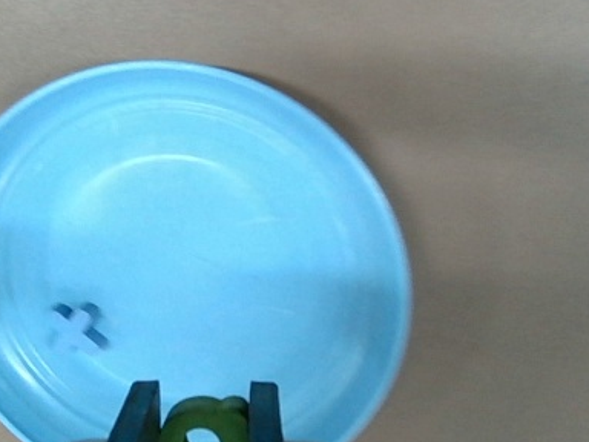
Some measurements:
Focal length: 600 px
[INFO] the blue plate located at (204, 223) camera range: 0.256 m
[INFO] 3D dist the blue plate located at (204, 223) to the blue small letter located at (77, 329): 0.077 m
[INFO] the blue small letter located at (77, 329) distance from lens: 0.263 m
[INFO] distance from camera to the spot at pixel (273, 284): 0.264 m
